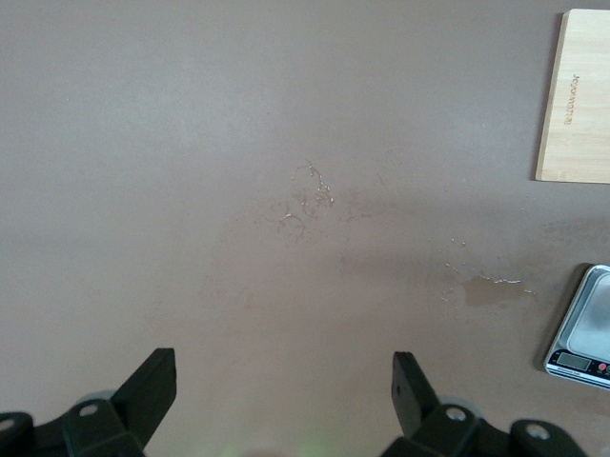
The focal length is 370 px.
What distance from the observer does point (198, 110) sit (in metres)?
0.552

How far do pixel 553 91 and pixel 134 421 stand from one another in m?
0.654

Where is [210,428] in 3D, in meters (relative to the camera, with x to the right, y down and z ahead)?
(-0.178, 0.358, 0.668)

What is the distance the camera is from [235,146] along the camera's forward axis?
1.848 feet

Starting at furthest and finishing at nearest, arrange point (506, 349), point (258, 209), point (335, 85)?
point (506, 349) > point (258, 209) > point (335, 85)

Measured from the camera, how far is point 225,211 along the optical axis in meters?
0.585

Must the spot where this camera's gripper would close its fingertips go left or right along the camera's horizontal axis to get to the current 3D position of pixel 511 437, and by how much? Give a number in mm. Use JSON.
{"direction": "right", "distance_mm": 65}

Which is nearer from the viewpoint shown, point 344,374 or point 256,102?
point 256,102

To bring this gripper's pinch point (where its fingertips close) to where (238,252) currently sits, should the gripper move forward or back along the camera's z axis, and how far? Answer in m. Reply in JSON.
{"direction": "forward", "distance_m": 0.435}

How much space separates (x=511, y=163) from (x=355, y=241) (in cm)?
27.0

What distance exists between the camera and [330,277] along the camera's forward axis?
0.609 meters

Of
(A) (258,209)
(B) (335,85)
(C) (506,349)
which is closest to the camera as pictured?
(B) (335,85)

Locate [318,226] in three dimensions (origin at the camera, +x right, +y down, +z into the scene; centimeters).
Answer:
(1.7, -1.0, 59.1)

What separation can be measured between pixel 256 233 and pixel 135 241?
0.196m

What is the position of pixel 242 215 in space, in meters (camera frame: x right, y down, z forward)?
(-0.104, -0.027, 0.586)

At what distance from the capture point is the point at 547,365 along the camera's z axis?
0.623m

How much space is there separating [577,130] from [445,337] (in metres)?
0.382

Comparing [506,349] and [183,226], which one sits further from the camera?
[506,349]

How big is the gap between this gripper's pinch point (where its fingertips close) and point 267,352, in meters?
0.497

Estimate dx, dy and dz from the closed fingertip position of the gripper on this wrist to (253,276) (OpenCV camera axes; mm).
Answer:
(-80, 10, 443)

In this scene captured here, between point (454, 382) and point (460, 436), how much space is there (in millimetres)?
634

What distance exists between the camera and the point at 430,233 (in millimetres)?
594

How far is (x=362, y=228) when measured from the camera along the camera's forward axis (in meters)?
0.591

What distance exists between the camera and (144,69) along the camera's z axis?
53.9 centimetres

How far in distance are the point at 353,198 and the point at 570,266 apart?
38.1 centimetres

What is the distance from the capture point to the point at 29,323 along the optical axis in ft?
2.040
